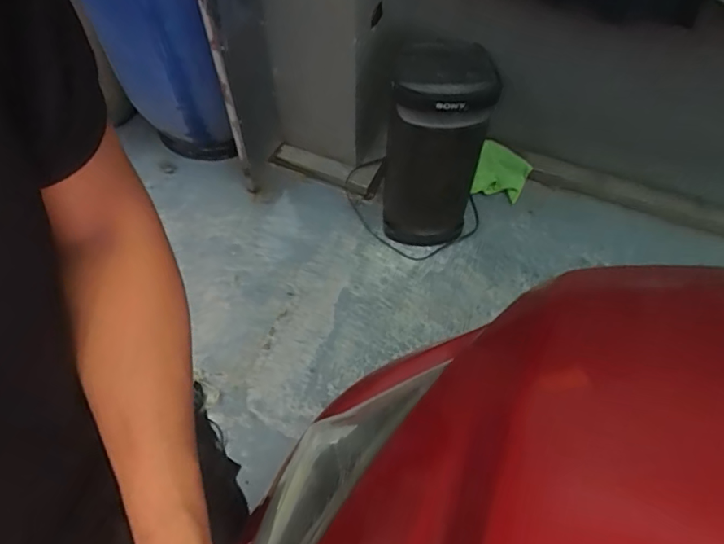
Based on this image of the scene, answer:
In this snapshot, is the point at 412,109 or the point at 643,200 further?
the point at 643,200

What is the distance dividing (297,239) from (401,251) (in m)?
0.374

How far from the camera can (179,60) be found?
142.6 cm

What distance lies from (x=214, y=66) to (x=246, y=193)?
1.728ft

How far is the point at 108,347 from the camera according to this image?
31.4 cm

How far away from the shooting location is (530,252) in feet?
5.497

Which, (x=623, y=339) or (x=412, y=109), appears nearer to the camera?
(x=623, y=339)

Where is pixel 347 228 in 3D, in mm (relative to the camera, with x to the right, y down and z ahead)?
(-51, -156, 1816)

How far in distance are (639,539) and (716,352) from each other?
49.5cm

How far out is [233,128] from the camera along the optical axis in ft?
5.441

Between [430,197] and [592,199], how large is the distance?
0.568 meters

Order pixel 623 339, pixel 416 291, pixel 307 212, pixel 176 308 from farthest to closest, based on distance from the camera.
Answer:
pixel 307 212, pixel 416 291, pixel 623 339, pixel 176 308

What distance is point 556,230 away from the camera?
1705 mm

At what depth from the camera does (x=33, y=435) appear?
0.302m

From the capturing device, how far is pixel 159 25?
135.7 centimetres

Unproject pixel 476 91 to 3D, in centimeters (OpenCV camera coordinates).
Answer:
(28.7, -45.2, 127.3)

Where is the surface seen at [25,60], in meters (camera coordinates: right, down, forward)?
(-0.146, -0.091, 0.220)

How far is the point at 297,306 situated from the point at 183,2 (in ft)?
2.966

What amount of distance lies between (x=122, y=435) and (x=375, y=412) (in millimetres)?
336

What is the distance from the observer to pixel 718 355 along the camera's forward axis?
31.86 inches

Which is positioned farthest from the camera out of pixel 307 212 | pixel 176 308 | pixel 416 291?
pixel 307 212

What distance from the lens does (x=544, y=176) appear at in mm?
1819
